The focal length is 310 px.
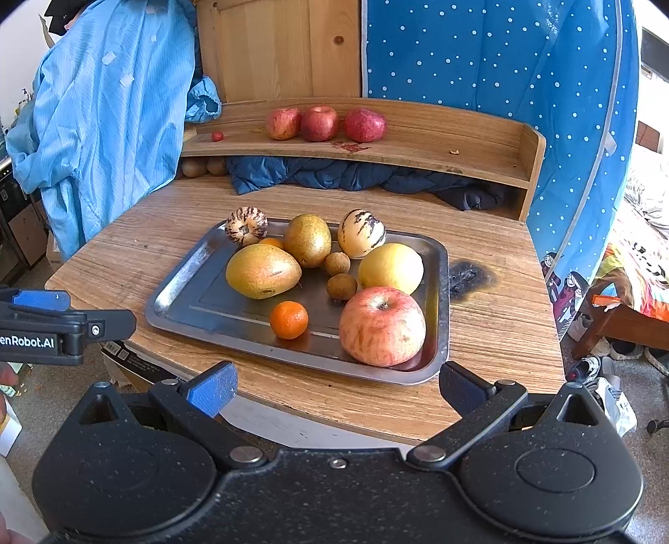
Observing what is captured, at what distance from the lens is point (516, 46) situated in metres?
0.320

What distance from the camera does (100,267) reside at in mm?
370

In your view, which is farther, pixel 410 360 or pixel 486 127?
pixel 486 127

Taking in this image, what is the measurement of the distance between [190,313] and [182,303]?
21 millimetres

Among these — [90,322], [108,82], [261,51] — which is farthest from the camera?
[261,51]

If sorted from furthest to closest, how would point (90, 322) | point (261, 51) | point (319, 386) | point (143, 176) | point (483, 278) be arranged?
point (143, 176) → point (261, 51) → point (483, 278) → point (319, 386) → point (90, 322)

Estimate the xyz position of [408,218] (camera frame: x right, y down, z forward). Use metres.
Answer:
(0.100, -0.099, 0.430)

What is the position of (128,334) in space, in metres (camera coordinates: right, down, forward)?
(-0.131, 0.029, 0.162)

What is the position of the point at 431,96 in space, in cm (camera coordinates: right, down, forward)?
(15.9, -32.6, 44.5)

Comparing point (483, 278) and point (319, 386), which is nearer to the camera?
point (319, 386)

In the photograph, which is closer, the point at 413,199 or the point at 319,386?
the point at 319,386

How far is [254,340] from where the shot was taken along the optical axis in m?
0.280

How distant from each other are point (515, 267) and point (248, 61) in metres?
0.607

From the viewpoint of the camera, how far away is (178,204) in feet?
1.634

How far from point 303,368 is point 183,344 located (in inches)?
4.86

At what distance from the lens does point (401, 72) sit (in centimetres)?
42.5

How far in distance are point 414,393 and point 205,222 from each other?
381 mm

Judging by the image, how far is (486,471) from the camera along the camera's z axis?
47mm

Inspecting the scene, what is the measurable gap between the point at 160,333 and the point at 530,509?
32.9 cm

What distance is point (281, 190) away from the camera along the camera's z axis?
0.508 meters

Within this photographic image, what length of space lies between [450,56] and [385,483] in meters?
0.554

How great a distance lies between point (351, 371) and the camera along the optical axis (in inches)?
9.24

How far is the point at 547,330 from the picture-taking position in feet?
0.873
